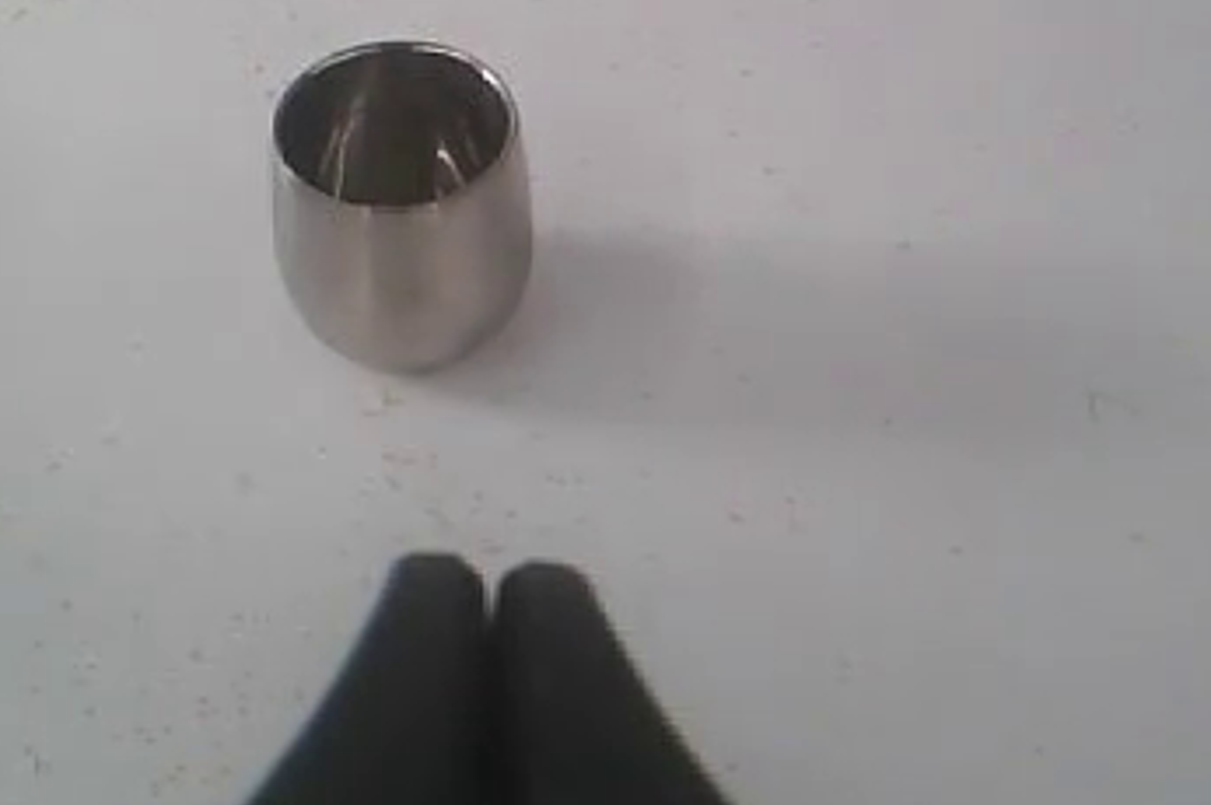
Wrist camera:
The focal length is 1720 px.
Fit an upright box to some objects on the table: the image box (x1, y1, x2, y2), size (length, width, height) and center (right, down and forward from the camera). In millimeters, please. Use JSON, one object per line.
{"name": "stainless steel cup", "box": [273, 42, 532, 371], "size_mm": [67, 67, 76], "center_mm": [-57, -52, 486]}

